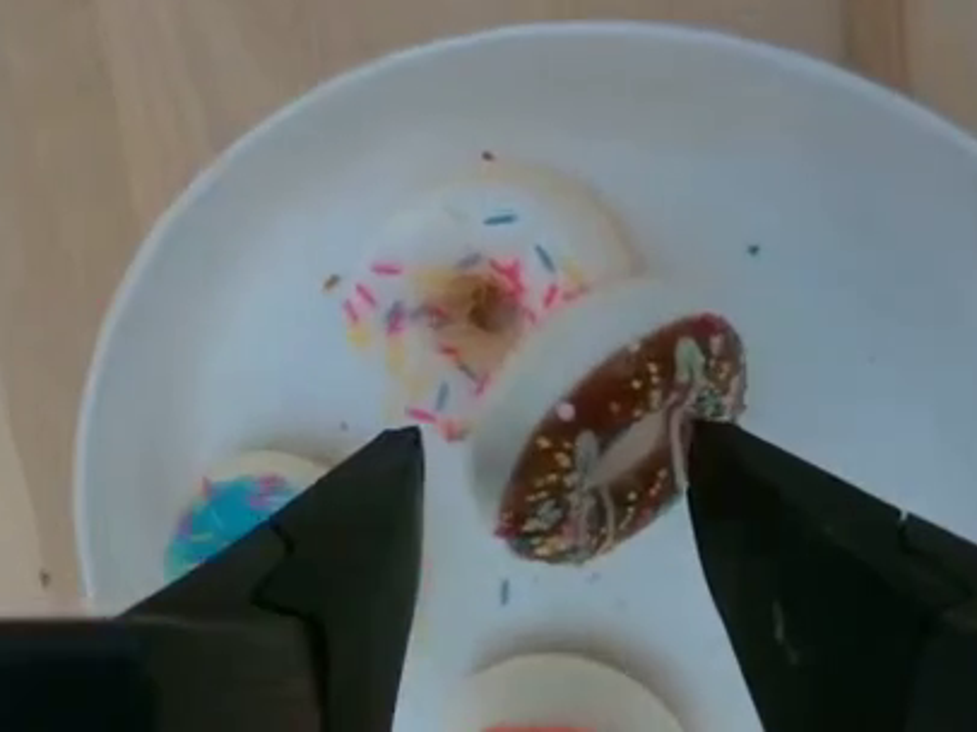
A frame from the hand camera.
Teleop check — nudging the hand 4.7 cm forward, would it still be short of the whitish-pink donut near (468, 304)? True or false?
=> False
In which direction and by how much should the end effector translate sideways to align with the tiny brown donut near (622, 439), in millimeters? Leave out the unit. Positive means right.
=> 10
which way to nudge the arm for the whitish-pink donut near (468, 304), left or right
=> left
